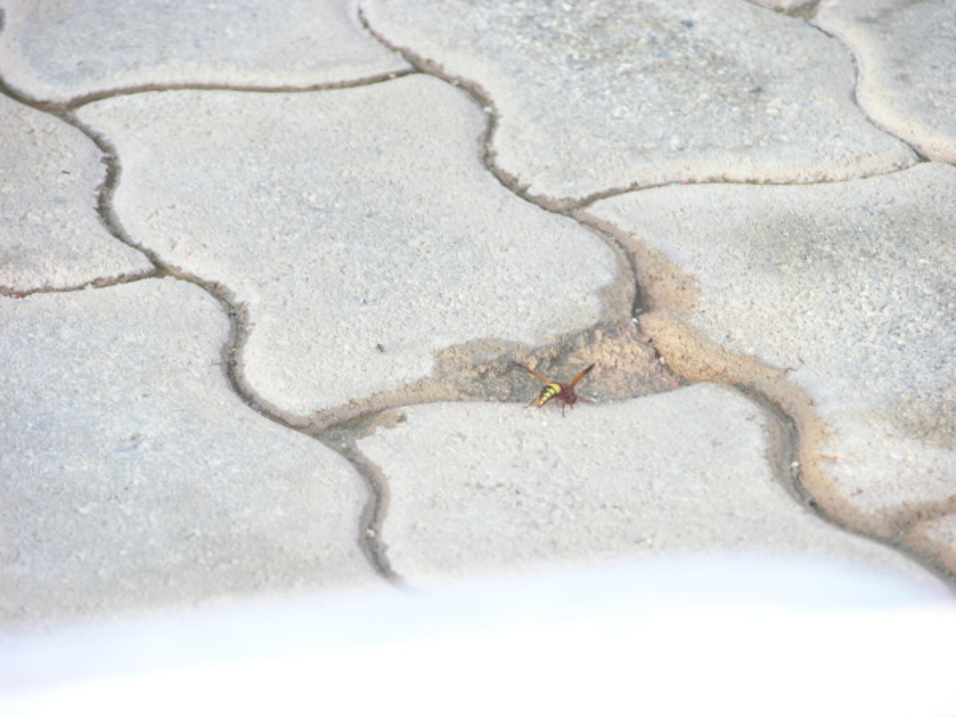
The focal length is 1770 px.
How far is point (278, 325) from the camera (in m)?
0.619
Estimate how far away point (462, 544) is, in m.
0.531
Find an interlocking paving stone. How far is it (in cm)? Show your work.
Pixel: (591, 485)
Endpoints: (362, 451), (931, 580)
Size in the image = √((931 − 362)² + (580 − 451)²) = 583 px
Real size ≈ 18.2 cm
Depth = focal length × real size / size in the image = 1770 × 18.2 / 583 = 55.3 cm
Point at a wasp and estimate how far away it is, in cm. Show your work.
Pixel: (558, 389)
Endpoints: (512, 362), (590, 402)
Size in the image = √((590 − 512)² + (402 − 362)²) = 88 px
Real size ≈ 2.9 cm
Depth = focal length × real size / size in the image = 1770 × 2.9 / 88 = 58.3 cm
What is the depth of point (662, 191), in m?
0.706
